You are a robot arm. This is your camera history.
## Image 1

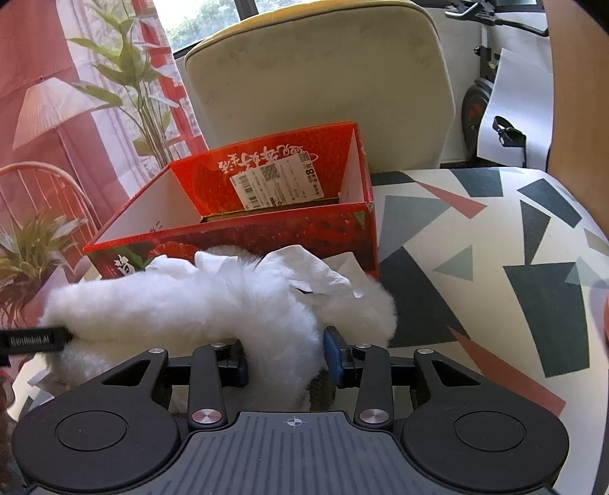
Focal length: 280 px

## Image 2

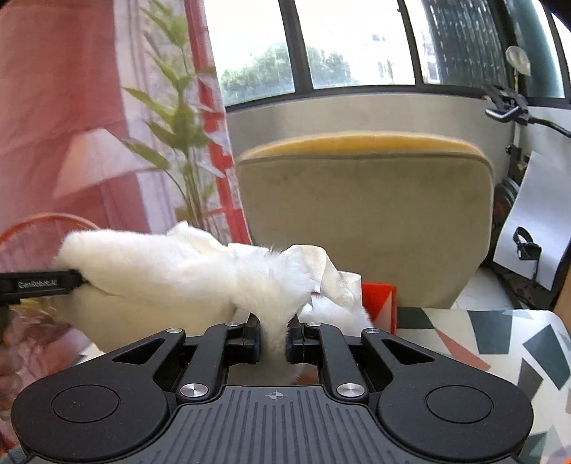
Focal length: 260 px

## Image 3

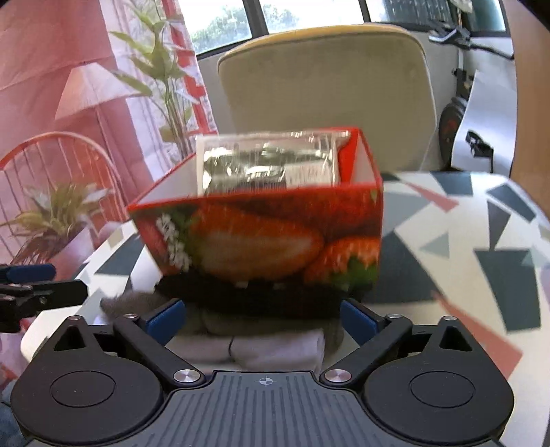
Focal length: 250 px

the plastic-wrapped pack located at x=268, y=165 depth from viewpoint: 40.6 cm
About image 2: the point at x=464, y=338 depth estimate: 35.2 cm
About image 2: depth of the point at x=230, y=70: 153.9 cm
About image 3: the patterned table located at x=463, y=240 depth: 28.9 cm
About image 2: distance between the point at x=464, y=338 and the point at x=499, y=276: 125.1 cm
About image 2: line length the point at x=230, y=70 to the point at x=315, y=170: 169.4 cm
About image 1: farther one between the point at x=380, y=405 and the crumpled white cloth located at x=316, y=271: the crumpled white cloth located at x=316, y=271
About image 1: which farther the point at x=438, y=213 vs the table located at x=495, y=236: the point at x=438, y=213
